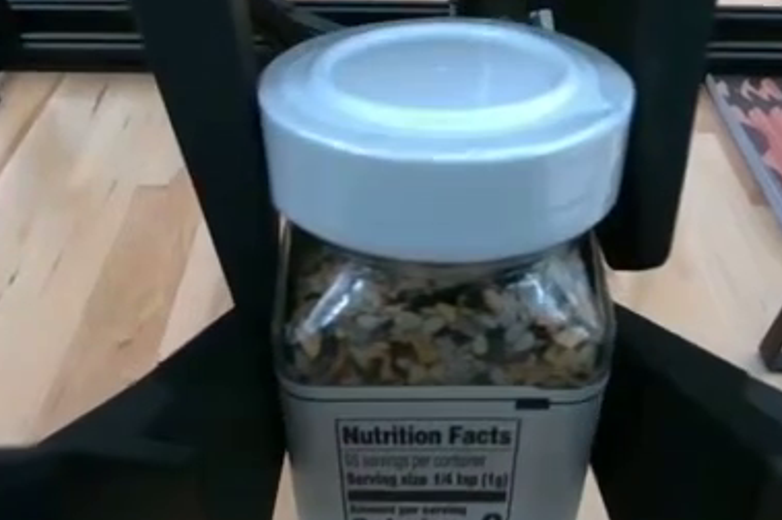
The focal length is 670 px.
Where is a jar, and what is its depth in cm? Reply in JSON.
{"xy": [446, 120], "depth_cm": 7.0}
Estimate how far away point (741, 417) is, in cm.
6.5
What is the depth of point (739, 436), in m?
0.062
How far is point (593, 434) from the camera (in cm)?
8.5
